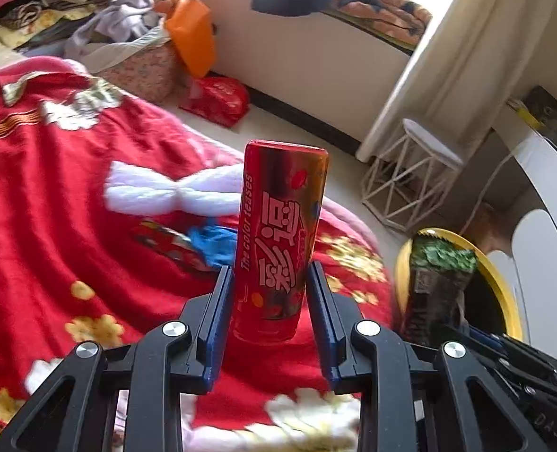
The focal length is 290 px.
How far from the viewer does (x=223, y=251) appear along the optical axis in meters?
0.24

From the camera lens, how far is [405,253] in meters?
0.36

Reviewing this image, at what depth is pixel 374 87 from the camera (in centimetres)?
126.3

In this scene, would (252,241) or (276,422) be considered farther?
(276,422)

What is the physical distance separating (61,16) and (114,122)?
130.5 cm

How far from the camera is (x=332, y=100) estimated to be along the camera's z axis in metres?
1.40

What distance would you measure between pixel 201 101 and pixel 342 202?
2.740 feet

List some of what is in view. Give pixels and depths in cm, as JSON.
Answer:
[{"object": "red tube", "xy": [279, 235], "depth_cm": 11.2}]

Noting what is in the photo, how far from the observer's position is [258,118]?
4.874 feet

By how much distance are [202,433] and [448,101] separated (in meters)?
1.43

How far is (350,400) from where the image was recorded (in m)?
0.22

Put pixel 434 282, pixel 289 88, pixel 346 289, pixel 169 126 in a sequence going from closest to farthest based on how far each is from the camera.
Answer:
pixel 434 282 → pixel 346 289 → pixel 169 126 → pixel 289 88

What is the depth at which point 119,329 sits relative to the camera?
0.19 m

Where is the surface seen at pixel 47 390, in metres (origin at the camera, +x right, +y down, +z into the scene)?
(-0.059, 0.045, 0.049)

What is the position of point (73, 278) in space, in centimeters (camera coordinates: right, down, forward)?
(-16.9, 4.7, 19.6)

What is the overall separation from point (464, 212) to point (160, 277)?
1612 mm

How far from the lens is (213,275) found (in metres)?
0.26

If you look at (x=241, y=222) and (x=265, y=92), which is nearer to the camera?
(x=241, y=222)
